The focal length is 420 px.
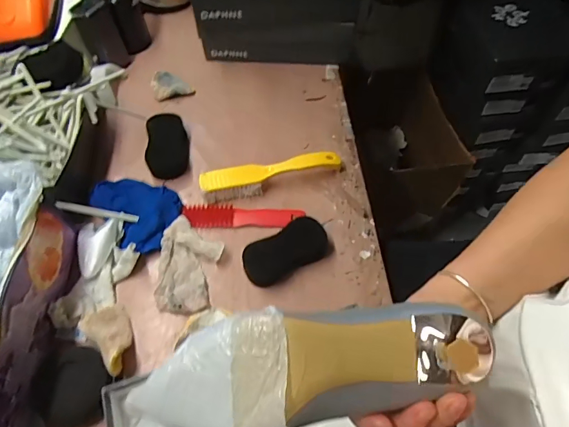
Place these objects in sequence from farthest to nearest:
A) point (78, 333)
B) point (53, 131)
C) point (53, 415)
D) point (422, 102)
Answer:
point (422, 102) → point (53, 131) → point (78, 333) → point (53, 415)

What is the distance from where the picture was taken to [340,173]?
2.268 feet

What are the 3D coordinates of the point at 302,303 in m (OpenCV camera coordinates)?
(0.025, 0.127, 0.594)

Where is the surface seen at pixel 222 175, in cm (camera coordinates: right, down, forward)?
(-9.6, -6.0, 65.7)

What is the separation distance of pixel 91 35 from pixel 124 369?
594 millimetres

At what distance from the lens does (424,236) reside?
1311mm

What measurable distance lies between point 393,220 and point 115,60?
2.850 feet

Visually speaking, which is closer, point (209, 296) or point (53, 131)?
point (209, 296)

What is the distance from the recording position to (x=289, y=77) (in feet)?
2.666

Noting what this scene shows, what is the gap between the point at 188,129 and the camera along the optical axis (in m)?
0.754

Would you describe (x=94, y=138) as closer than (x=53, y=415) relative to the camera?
No

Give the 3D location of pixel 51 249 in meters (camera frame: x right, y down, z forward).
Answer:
(-0.305, 0.047, 0.552)

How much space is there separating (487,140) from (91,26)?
970mm

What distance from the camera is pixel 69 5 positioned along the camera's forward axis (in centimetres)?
78.4

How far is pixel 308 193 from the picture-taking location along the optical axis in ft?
2.236

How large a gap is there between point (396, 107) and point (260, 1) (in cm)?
75.3

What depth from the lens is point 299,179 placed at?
69.2 centimetres

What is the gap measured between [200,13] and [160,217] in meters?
0.377

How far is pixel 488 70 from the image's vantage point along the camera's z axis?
3.296ft

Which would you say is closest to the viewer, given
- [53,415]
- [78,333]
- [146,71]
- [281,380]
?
[281,380]

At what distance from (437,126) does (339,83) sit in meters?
0.489

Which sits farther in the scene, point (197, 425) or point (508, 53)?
point (508, 53)

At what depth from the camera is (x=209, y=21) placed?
759 millimetres
